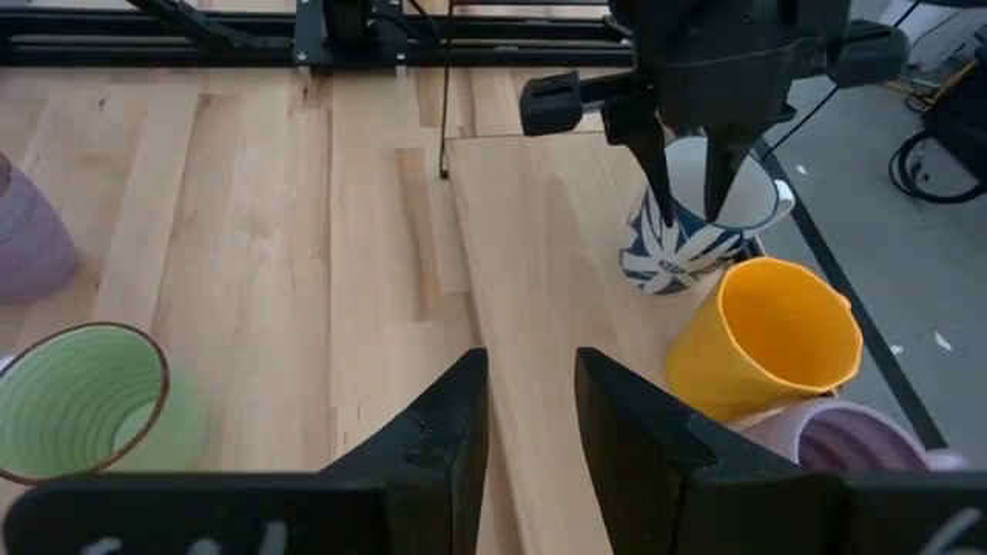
> To correct an aim that landed on the green mug @ (101, 409) when the lavender ribbed mug @ (830, 433) was the target, which way in the image should it move, left or right?
right
> Camera's view: is rightward or leftward the way to push the green mug @ (101, 409) so it ends up touching the lavender ribbed mug @ (830, 433)?
rightward
